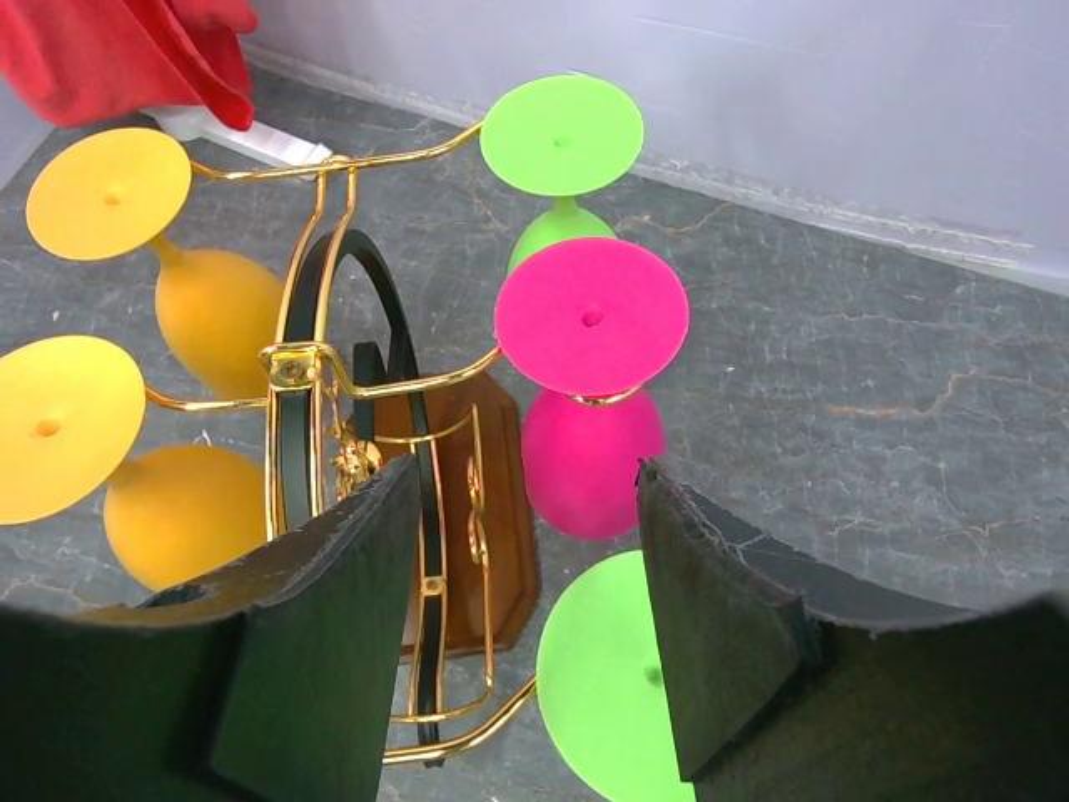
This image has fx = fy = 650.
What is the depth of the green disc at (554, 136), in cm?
29.5
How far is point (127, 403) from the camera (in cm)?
23.8
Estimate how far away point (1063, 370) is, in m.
0.507
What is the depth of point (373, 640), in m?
0.107
